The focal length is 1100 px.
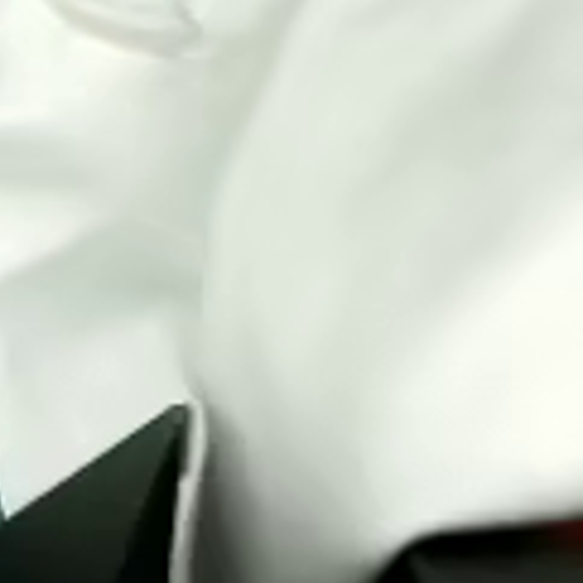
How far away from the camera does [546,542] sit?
12.0cm

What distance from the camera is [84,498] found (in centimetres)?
13.2

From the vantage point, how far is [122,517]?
130 mm

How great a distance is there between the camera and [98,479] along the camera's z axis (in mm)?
138

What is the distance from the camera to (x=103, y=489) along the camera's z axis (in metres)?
0.135

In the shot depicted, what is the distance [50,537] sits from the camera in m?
0.120
